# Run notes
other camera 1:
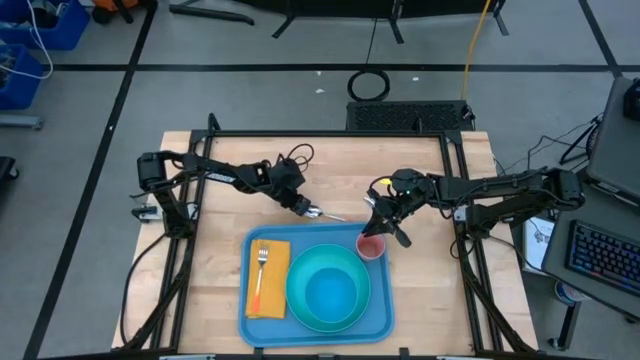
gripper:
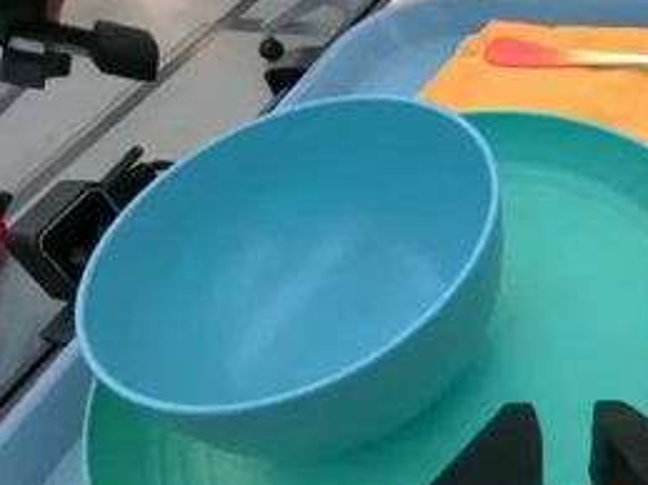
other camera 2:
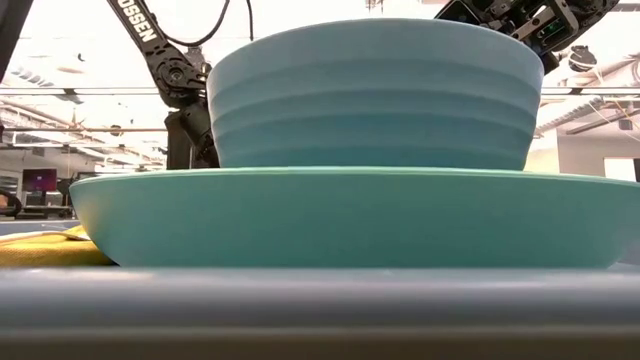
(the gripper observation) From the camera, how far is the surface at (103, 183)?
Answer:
Roughly 0.43 m from the viewpoint.
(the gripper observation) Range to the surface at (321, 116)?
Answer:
That's 0.33 m.
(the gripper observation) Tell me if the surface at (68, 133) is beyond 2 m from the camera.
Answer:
Yes.
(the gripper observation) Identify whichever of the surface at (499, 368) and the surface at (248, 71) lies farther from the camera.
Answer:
I think the surface at (248, 71).
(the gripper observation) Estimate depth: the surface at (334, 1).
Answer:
Approximately 2.50 m.
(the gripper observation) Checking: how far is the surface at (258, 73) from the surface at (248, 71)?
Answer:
Close to 0.05 m.
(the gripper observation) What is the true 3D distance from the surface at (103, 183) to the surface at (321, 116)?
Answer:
approx 0.15 m
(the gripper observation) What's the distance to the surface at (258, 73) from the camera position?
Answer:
Looks like 2.40 m.
